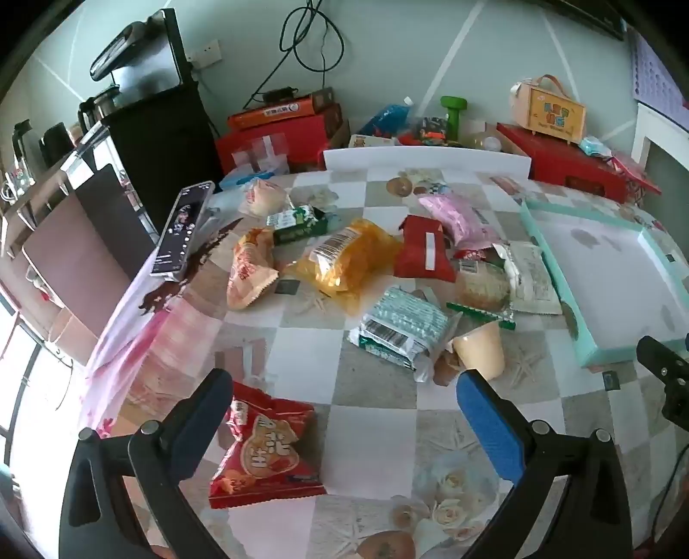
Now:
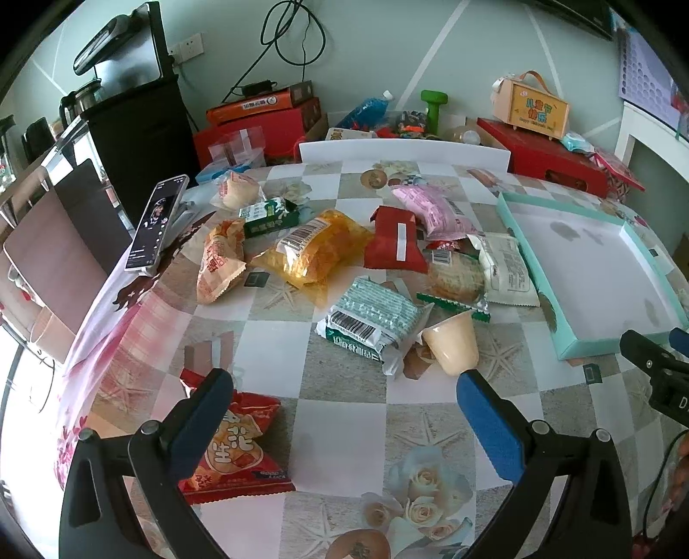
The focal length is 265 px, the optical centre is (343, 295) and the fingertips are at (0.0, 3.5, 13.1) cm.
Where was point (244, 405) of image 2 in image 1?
[279, 411]
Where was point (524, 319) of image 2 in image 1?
[547, 327]
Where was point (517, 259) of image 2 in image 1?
[540, 268]
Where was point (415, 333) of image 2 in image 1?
[445, 342]
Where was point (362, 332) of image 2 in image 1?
[395, 341]
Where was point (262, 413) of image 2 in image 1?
[296, 419]
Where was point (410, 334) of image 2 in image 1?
[440, 342]
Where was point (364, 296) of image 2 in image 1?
[397, 305]
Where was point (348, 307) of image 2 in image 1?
[380, 315]
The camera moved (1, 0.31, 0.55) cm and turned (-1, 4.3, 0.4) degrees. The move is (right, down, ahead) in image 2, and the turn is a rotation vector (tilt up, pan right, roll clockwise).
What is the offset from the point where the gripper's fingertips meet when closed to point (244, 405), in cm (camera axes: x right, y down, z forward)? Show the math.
In image 1: (279, 411)
Lens distortion: too large to triangulate
Estimated depth ≈ 15.3 cm
Right of the camera ≈ -6.4 cm
Down from the camera ≈ 7.1 cm
From the fingertips = (right, down, depth) − fingertips = (-6.4, 7.1, 15.3) − (0.0, 3.5, 13.1) = (-6.4, 3.6, 2.2) cm
Would closing now pinch that exact spot? no
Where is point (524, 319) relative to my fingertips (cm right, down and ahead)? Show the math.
In image 1: (547, 327)
Lens distortion: too large to triangulate
Estimated depth ≈ 19.9 cm
Right of the camera ≈ 16.5 cm
Down from the camera ≈ 2.1 cm
From the fingertips = (right, down, depth) − fingertips = (16.5, 2.1, 19.9) − (0.0, 3.5, 13.1) = (16.5, -1.4, 6.8) cm
Would closing now pinch that exact spot? no
